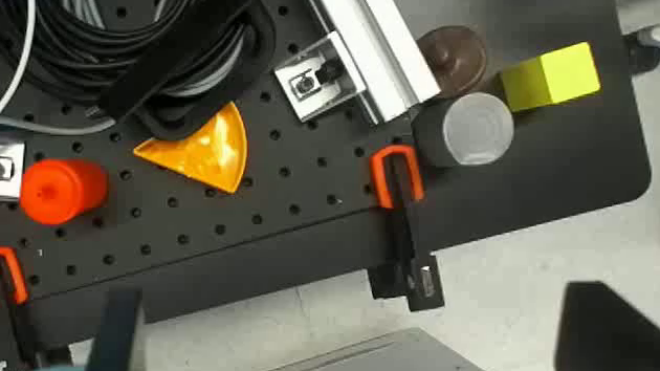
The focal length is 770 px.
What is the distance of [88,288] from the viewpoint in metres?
0.494

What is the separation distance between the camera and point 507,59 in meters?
0.545

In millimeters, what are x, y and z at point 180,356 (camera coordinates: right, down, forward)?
(-246, 283, 1237)

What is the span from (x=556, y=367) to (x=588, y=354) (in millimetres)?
16

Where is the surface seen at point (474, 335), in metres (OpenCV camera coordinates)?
(0.238, 0.254, 1.325)

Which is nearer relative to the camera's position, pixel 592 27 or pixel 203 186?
pixel 203 186

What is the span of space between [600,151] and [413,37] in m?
0.152

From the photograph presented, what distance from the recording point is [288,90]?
500mm

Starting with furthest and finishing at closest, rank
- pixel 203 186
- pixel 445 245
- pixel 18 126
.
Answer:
pixel 445 245, pixel 203 186, pixel 18 126

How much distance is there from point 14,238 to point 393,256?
25.4 centimetres

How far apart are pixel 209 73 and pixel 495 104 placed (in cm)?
17.3

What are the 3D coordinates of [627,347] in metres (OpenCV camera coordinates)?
(0.052, 0.029, 0.144)

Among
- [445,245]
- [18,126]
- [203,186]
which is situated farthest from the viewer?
[445,245]

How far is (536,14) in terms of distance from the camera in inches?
21.57

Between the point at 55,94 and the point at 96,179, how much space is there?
0.061 meters

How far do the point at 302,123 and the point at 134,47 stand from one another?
11.9 centimetres

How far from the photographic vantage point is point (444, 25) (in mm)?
513

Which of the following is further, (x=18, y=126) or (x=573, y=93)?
(x=573, y=93)

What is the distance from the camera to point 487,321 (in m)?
1.330

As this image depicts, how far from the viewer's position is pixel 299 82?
0.503 m

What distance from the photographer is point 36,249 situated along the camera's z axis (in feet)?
1.579

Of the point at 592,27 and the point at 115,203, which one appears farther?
the point at 592,27

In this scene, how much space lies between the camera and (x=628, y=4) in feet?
4.495
